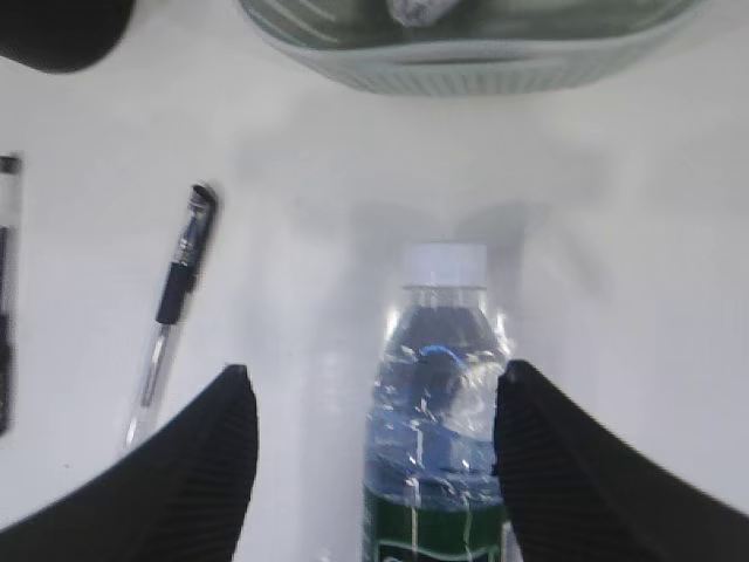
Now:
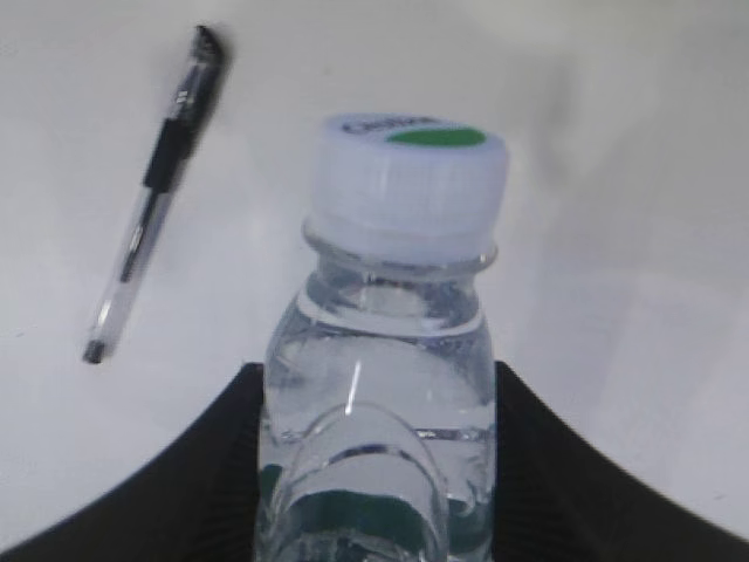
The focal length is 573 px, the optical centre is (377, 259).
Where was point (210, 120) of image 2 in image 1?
[208, 258]
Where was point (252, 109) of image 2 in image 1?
[241, 245]
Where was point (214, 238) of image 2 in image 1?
[218, 359]
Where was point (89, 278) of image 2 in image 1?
[119, 406]
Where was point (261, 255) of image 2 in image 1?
[259, 370]
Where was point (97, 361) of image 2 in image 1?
hidden
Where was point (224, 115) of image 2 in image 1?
[219, 253]
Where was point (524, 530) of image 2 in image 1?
on the gripper
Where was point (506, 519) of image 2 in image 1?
on the gripper
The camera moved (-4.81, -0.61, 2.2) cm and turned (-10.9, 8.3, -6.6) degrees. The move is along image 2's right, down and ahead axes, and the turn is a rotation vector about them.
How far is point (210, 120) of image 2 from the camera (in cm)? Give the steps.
Match in image 1: (208, 258)
Lens distortion: small
With the camera's turn undone = (208, 258) rotated by (10.9, -8.3, 6.6) degrees = (116, 118)
Shift in x = 116 - 210 = -94 px
Pixels from centre = 116 - 377 = -261 px
Depth = (focal length * move right - pixels from centre * move ahead) / shift = (573 * (-4.81) - (-261) * 2.2) / (-94) = (-2756.13 - (-574.2)) / (-94) = -2181.93 / (-94) = 23.2 cm
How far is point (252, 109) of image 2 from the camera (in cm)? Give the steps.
Match in image 1: (241, 245)
Lens distortion: small
With the camera's turn undone = (241, 245) rotated by (10.9, -8.3, 6.6) degrees = (154, 109)
Shift in x = 154 - 252 = -98 px
Pixels from centre = 154 - 377 = -223 px
Depth = (focal length * move right - pixels from centre * move ahead) / shift = (573 * (-4.81) - (-223) * 2.2) / (-98) = (-2756.13 - (-490.6)) / (-98) = -2265.53 / (-98) = 23.1 cm
